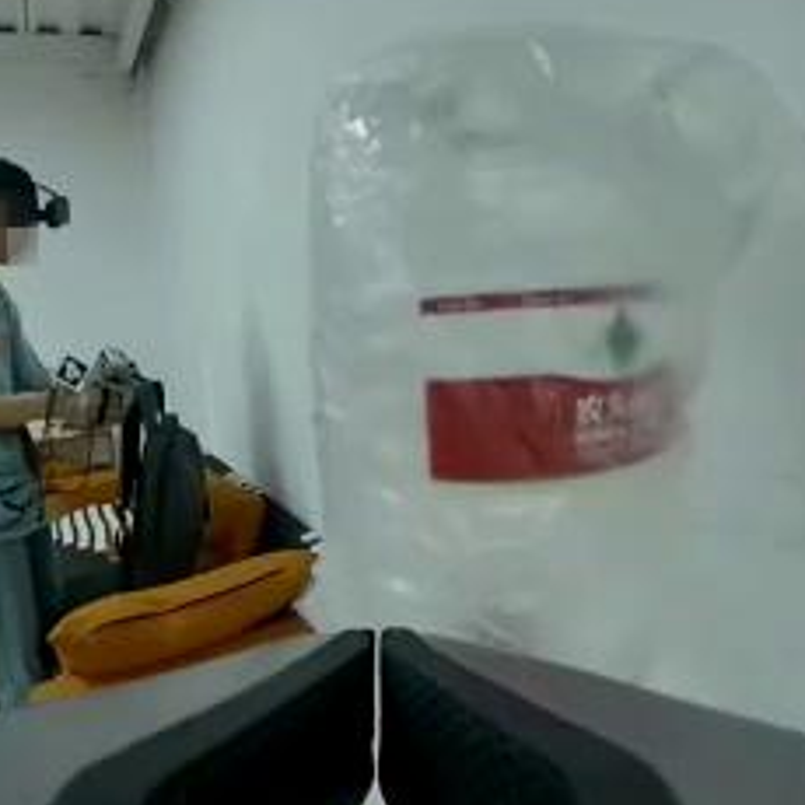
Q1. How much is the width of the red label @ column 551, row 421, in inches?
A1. 2.0 in

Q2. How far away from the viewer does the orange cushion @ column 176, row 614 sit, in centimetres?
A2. 86.4 cm

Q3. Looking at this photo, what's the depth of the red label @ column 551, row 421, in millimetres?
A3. 256 mm

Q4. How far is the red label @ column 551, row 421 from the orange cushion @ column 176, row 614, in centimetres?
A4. 85.6 cm

